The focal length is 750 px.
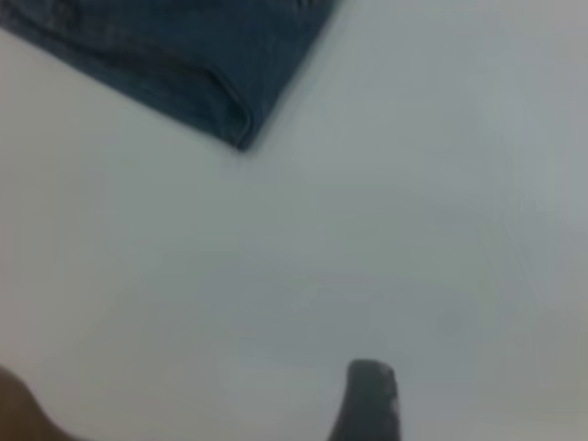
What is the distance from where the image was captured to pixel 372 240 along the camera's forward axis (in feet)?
1.469

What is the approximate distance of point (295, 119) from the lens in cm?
49.6

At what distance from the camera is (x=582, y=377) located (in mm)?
397

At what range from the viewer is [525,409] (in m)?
0.392

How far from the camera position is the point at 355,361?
411mm

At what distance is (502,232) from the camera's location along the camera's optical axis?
0.443 m

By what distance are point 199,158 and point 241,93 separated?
52 millimetres

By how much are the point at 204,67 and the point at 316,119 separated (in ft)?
0.278

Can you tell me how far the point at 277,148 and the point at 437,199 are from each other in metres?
0.108

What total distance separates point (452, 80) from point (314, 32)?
0.332 ft

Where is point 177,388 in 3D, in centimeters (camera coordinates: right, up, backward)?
(-6.3, -9.1, -41.2)

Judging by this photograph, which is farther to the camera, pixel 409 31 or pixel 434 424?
pixel 409 31

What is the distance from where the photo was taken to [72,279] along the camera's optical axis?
45.1 centimetres

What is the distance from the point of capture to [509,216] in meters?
0.448

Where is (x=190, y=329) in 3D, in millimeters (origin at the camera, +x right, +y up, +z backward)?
(-58, -62, -429)
